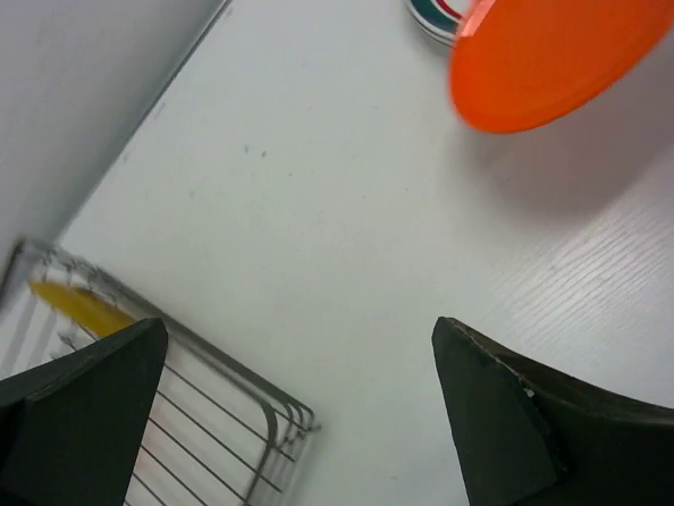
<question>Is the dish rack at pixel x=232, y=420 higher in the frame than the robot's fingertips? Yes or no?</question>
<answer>no</answer>
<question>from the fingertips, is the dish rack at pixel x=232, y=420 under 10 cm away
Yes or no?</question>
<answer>no</answer>
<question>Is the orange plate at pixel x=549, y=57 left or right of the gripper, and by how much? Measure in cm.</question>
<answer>right by 14.4 cm</answer>
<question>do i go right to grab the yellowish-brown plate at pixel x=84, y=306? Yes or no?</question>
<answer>no</answer>
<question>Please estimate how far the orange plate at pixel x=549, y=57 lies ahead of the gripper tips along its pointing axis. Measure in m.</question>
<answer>0.173 m</answer>
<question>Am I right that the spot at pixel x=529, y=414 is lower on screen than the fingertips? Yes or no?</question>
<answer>yes</answer>
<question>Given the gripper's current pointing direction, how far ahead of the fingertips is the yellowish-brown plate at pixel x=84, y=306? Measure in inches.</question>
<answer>5.7 in</answer>
